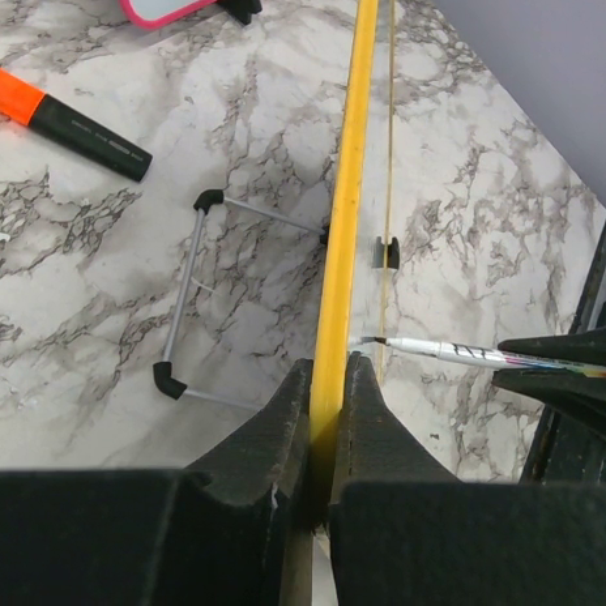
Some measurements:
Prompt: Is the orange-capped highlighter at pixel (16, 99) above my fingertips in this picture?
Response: yes

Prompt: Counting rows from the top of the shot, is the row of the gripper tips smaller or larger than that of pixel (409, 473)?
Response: smaller

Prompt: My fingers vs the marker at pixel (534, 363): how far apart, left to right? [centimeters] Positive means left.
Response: -10.2

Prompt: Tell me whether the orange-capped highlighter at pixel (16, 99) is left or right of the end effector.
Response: left

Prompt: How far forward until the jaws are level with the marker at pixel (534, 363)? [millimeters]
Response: 85

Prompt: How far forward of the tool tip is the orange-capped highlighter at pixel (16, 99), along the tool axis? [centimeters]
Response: 23.1

